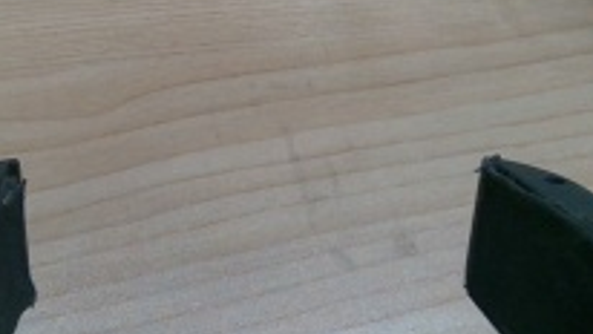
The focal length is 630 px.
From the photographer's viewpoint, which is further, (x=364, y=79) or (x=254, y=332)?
(x=364, y=79)

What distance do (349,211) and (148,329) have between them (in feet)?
0.188

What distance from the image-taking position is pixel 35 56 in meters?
0.166

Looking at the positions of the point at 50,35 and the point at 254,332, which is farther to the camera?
the point at 50,35

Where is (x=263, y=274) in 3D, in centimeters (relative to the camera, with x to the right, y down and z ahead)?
(-0.8, 2.5, 14.5)

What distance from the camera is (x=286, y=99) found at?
174 mm

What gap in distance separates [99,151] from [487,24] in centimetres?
12.6

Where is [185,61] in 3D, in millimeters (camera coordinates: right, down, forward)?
(-32, -30, 175)

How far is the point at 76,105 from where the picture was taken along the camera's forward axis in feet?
0.524

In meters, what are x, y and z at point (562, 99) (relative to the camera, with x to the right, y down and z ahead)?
(0.074, -0.019, 0.194)

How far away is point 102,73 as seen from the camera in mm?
167

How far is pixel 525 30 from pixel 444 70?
0.113ft

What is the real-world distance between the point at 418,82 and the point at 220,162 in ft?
0.212

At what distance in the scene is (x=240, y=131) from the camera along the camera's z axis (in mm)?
166

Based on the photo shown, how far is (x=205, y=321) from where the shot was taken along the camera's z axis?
137 millimetres

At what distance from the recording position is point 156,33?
0.586 ft

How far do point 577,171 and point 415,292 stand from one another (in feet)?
0.202

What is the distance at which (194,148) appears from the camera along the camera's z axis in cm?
16.0

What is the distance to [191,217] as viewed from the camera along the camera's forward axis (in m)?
0.149

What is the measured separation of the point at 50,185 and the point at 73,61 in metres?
0.040
